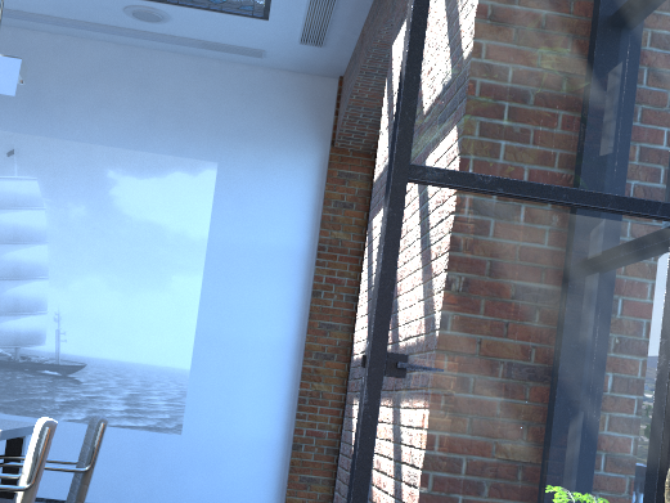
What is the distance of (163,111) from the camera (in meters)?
9.95

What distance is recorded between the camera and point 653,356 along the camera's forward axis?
274 centimetres

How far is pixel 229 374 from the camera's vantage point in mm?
9713

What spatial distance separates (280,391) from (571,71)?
23.6 ft

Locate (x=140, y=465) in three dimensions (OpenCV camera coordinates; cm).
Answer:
(-164, 180, 955)

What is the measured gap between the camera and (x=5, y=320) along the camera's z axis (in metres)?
9.59

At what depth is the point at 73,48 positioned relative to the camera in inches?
391

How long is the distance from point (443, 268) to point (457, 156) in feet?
0.89

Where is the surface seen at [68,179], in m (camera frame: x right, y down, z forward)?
(-2.25, -0.60, 9.79)

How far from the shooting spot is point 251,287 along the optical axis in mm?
9828

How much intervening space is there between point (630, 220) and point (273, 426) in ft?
23.7

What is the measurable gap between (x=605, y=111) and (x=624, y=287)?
17.0 inches

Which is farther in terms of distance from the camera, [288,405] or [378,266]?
[288,405]

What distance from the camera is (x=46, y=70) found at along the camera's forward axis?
32.4ft

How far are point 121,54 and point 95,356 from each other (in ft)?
8.53

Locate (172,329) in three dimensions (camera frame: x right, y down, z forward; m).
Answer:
(-1.38, 0.67, 9.72)

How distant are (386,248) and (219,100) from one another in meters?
7.54

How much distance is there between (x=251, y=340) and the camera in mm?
9772

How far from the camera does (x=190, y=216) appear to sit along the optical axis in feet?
32.3

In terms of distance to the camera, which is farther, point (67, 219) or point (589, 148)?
point (67, 219)

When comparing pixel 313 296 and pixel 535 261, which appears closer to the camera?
pixel 535 261
